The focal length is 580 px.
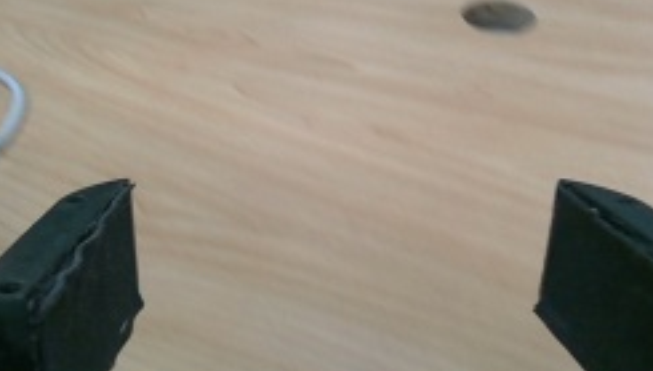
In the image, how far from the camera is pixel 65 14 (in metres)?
0.427

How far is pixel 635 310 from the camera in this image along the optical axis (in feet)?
0.260

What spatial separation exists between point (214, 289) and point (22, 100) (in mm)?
193

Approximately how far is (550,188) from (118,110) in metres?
0.238

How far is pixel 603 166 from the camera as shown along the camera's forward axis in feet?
0.965

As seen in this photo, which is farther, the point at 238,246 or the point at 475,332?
the point at 238,246

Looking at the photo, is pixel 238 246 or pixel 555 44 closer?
pixel 238 246

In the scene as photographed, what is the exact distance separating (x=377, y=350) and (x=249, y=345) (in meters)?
0.048

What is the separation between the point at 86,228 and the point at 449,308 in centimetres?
17.9

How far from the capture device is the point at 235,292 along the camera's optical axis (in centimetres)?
23.8

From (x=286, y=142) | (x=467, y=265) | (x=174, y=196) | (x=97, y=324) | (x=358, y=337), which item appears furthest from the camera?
(x=286, y=142)

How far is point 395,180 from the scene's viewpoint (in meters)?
0.287

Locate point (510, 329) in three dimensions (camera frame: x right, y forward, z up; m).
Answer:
(0.069, 0.225, -0.055)

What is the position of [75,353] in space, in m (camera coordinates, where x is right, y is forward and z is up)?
(-0.032, 0.073, -0.022)

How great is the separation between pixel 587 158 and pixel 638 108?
0.059 m

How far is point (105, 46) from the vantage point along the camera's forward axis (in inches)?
15.33

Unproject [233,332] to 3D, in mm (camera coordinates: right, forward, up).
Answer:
(-36, 224, -57)

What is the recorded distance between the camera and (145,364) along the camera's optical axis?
21.4 cm

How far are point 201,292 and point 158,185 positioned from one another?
0.073 m

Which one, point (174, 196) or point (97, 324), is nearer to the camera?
point (97, 324)

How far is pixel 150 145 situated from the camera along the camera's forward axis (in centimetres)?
30.9

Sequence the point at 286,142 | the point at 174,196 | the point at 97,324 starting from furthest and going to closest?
1. the point at 286,142
2. the point at 174,196
3. the point at 97,324

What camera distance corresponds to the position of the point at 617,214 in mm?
85
